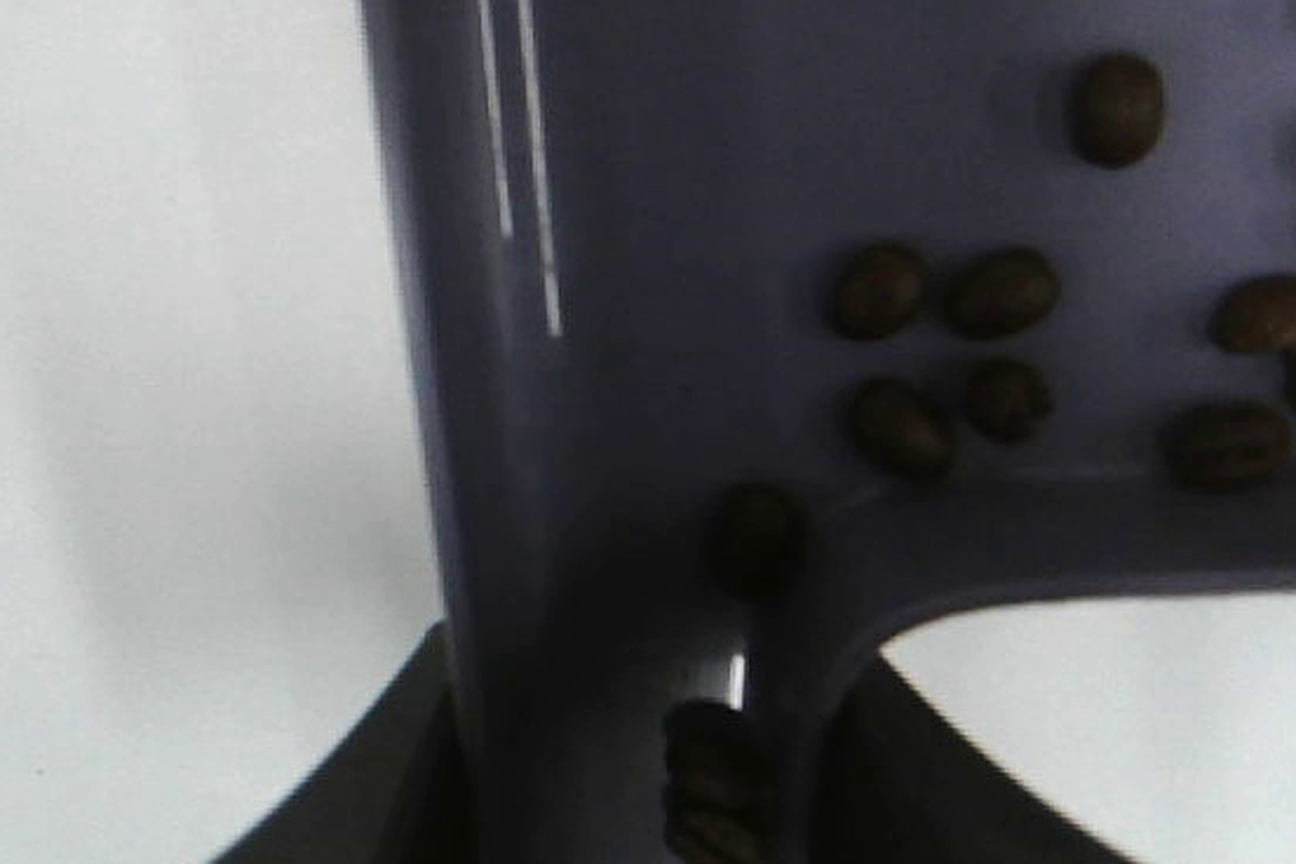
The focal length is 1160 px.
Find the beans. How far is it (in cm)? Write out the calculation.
Location: (959, 306)
Opposite edges: (947, 316), (1054, 270)
Span in the image = √((1054 - 947)² + (316 - 270)²) = 116 px
Actual span ≈ 1.1 cm
Depth = focal length · actual span / span in the image = 1160 · 1.1 / 116 = 11.0 cm
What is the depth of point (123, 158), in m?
0.155
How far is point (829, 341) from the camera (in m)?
0.122
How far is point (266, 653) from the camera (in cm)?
16.7
